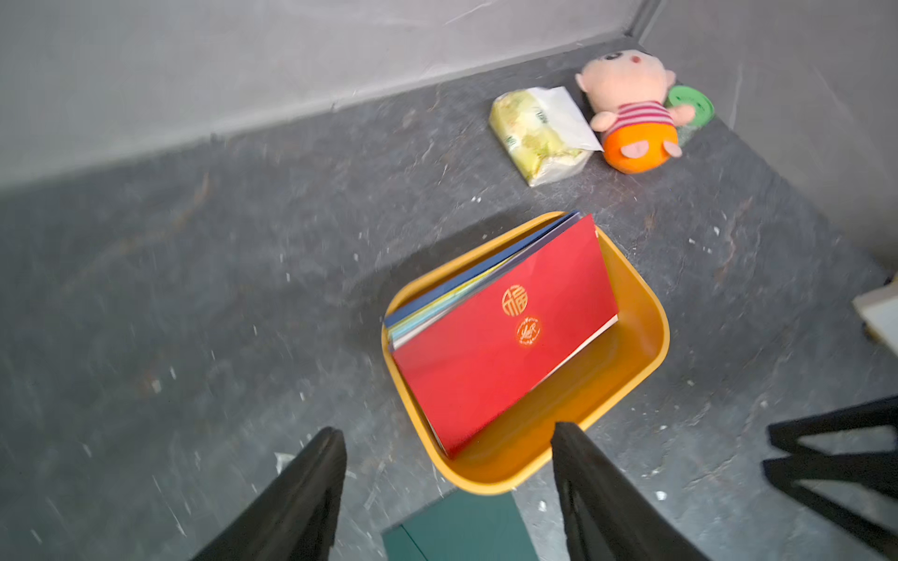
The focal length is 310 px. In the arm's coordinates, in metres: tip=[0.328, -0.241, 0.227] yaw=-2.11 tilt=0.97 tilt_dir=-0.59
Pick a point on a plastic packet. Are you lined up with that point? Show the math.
Plastic packet: at (542, 134)
Where the gripper would land, going straight down: (432, 450)
Offset right in the image ≈ 0.135 m
Offset up in the image ≈ 0.336 m
Image right, in the arm's axes = (cos(yaw), sin(yaw)) = (cos(-2.11), sin(-2.11)) = (-0.513, -0.858)
Image up, in the arm's axes = (-sin(yaw), cos(yaw)) = (0.858, -0.513)
Move = offset right · image right + offset up · image up = 0.135 · (-0.513, -0.858) + 0.336 · (0.858, -0.513) = (0.219, -0.288) m
Goal = tip + move = (0.328, -0.241) + (0.219, -0.288) = (0.547, -0.529) m
Length of the move = √(0.219² + (-0.288)²) = 0.362 m
Lined up (within 0.02 m)? 0.362 ≥ 0.02, so no
